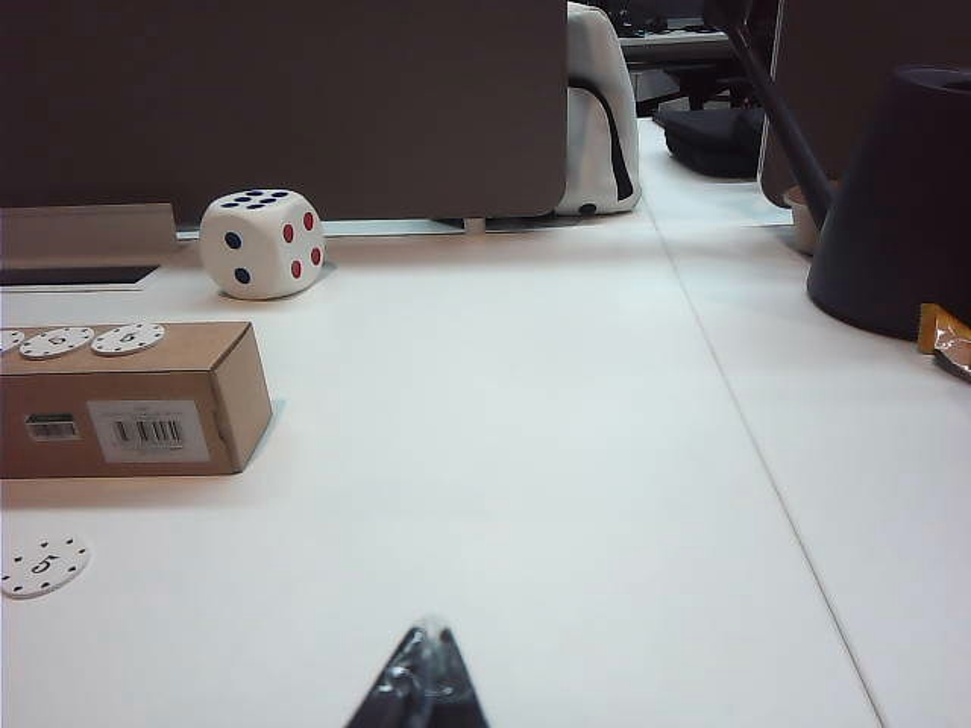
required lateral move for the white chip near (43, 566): Left.
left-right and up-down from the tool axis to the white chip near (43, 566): Left: 209 mm, then down: 173 mm.
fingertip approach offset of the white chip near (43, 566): 163 mm.
